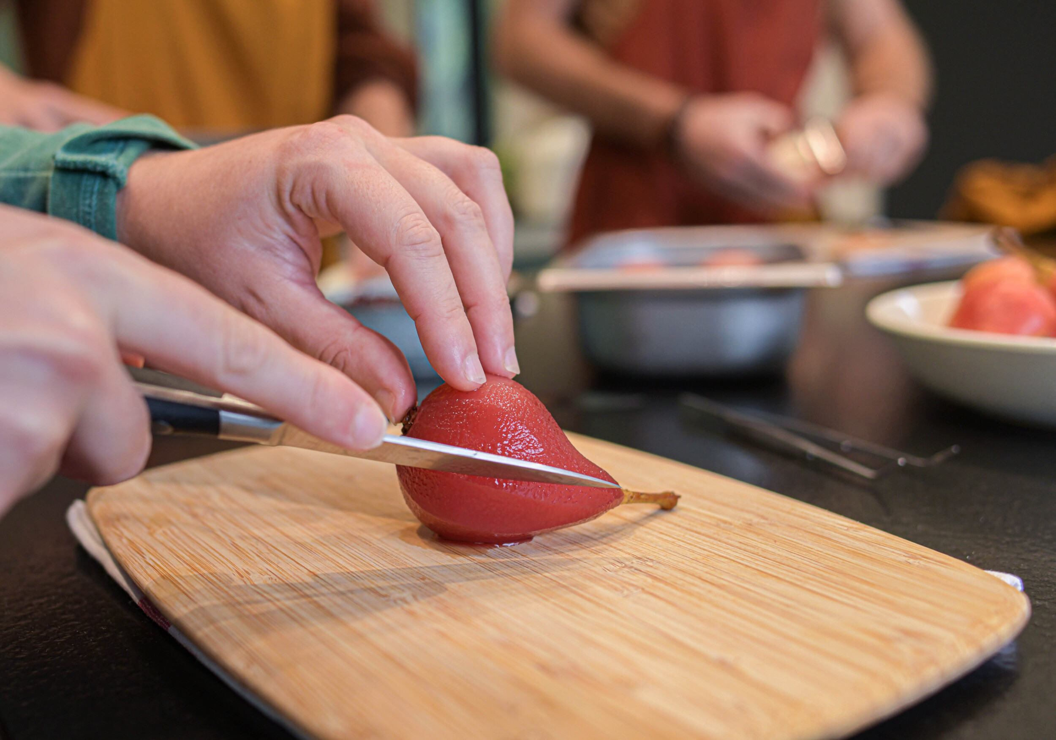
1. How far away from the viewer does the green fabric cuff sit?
49.6 cm.
